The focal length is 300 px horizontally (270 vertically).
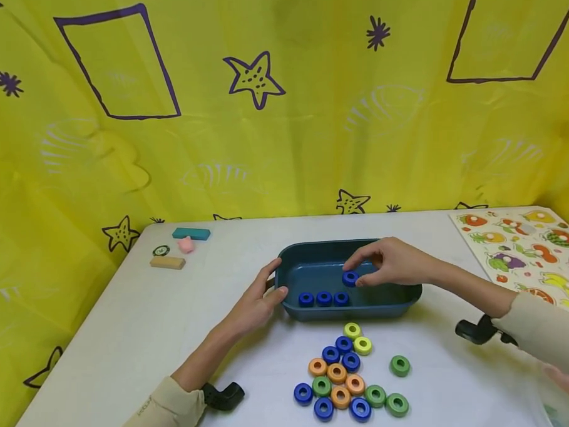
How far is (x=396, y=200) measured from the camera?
0.712 m

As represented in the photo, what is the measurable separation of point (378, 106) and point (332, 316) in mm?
428

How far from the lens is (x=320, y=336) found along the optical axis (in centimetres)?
49.5

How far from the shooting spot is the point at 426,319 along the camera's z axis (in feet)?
1.652

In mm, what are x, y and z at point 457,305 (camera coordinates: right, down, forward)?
(307, 181, 519)

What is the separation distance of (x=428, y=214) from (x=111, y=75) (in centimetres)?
71.8

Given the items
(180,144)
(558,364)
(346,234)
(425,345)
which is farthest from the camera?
(346,234)

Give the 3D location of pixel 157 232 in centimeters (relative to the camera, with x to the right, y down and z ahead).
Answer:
(-32.4, 5.5, 75.5)

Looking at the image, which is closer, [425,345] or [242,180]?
[425,345]

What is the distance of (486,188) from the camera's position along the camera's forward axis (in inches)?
26.38

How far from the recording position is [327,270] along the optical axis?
0.587 meters

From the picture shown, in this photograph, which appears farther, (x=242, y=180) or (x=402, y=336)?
(x=242, y=180)

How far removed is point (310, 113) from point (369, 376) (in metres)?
0.498

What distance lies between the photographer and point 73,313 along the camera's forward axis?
56.1 centimetres

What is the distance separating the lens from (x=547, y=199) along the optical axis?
688 millimetres

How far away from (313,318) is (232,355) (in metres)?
0.150

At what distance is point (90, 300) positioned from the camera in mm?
602

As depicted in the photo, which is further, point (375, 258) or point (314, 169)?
point (314, 169)

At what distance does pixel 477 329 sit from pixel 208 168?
0.573 m

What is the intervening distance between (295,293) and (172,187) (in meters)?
0.394

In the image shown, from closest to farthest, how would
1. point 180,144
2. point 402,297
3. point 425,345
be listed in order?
point 425,345 → point 402,297 → point 180,144

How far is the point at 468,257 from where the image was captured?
583 mm

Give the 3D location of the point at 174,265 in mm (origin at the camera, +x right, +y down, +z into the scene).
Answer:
(-243, 128, 655)
